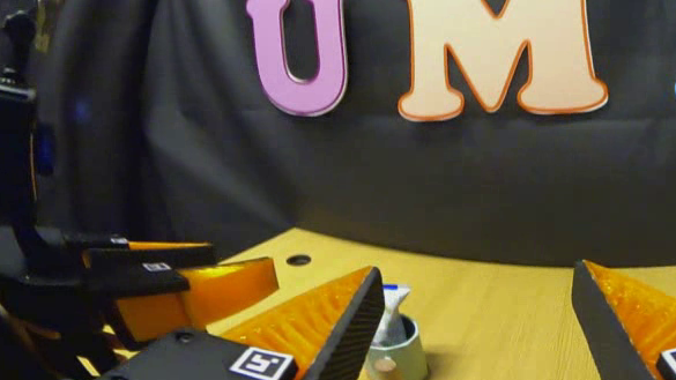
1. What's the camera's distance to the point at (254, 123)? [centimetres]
It's 87.3 cm away.
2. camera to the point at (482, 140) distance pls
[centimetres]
The point at (482, 140) sits about 64.4 cm away.
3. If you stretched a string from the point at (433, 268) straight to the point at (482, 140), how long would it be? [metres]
Around 0.362 m.
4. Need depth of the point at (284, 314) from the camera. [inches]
I'd say 5.2 in.
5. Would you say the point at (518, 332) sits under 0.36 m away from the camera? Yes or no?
no
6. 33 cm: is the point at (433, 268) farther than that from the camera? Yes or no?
yes
